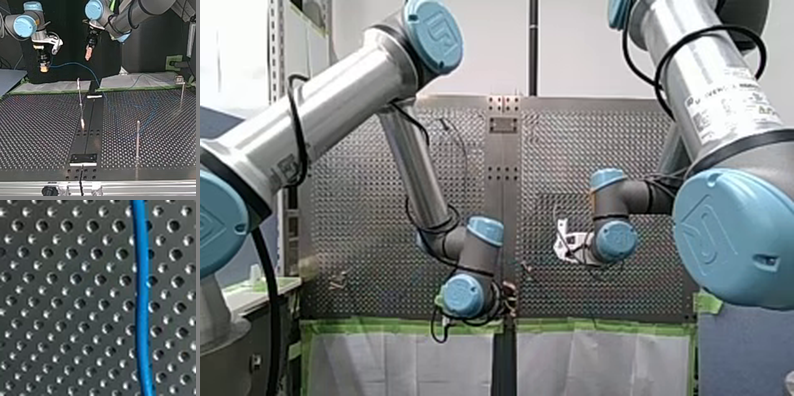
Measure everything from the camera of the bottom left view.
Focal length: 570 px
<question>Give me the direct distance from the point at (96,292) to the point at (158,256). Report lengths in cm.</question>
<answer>6.0 cm.</answer>
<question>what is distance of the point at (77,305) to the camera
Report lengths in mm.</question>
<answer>451 mm.</answer>
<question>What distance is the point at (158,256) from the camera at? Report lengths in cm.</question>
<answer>40.7 cm.</answer>
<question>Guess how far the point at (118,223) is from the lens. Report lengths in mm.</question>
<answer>414 mm.</answer>
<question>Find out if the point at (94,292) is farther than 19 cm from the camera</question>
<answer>Yes.</answer>
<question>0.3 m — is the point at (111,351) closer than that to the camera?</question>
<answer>No.</answer>
